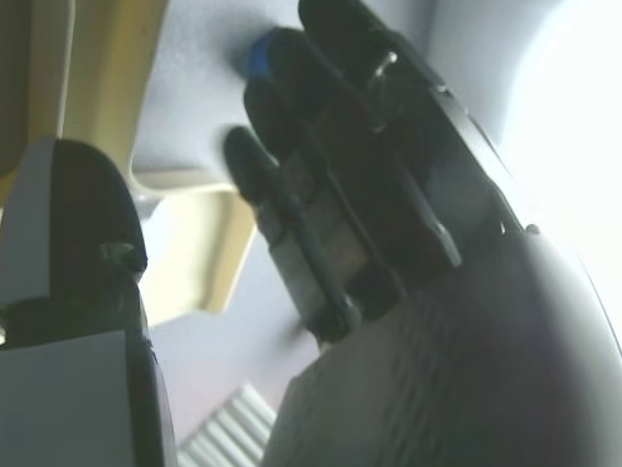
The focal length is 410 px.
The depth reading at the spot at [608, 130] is nine inches.
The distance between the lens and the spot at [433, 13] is eleven inches.
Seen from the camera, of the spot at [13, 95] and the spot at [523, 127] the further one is the spot at [523, 127].
